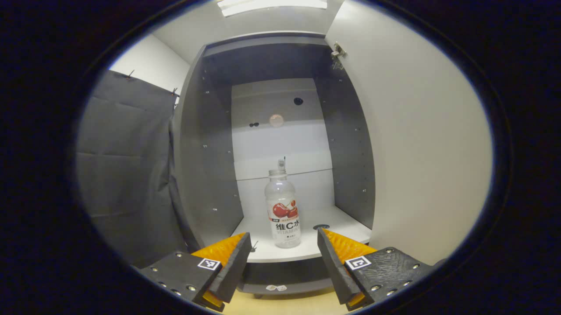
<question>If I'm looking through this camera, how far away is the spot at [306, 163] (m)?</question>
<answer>0.529m</answer>
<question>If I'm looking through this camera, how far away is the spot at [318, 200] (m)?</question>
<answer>0.516m</answer>
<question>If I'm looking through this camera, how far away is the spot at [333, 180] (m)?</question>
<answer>0.518m</answer>
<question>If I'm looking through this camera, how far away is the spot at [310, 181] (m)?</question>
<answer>0.523m</answer>
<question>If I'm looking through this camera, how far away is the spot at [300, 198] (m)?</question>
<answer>0.516m</answer>
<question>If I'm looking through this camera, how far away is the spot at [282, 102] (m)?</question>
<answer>0.549m</answer>
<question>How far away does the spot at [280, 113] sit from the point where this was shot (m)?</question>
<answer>0.544m</answer>
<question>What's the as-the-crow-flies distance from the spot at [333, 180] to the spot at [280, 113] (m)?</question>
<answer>0.374m</answer>
